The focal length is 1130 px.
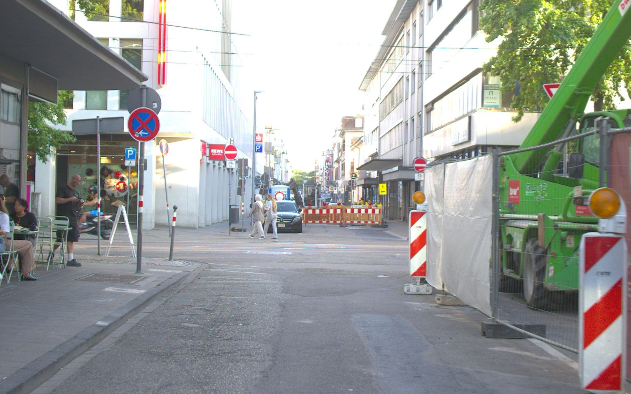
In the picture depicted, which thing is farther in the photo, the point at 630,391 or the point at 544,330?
the point at 544,330

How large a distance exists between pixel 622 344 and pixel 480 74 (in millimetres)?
40913

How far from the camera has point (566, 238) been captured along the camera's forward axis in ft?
48.1

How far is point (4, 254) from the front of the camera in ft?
50.6

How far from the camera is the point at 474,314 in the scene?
1447cm

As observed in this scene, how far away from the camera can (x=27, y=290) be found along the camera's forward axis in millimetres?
15720

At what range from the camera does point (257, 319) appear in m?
13.6

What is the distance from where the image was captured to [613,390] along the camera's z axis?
7.31 metres

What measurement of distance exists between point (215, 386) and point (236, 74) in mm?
58545

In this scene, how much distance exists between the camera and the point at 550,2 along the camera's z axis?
37.6 metres

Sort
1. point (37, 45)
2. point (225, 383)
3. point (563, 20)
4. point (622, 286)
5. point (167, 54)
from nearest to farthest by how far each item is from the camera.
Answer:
point (622, 286) → point (225, 383) → point (37, 45) → point (563, 20) → point (167, 54)

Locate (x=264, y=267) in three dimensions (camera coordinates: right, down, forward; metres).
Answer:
(-1.03, 1.55, 23.57)

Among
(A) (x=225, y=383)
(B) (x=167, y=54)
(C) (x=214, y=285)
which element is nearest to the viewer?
(A) (x=225, y=383)

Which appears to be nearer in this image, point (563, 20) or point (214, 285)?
point (214, 285)

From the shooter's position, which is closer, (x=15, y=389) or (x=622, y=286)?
(x=622, y=286)

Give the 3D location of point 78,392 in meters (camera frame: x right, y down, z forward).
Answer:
(-1.84, 1.55, 8.83)

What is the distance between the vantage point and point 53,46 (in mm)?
16186

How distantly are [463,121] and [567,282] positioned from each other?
3606cm

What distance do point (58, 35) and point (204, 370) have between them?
23.1 ft

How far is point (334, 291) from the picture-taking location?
1750cm

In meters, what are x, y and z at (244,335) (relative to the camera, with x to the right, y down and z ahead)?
(-0.74, 1.52, 12.11)

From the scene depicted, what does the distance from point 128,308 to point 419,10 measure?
60.1 meters

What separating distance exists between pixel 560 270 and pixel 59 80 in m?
10.6
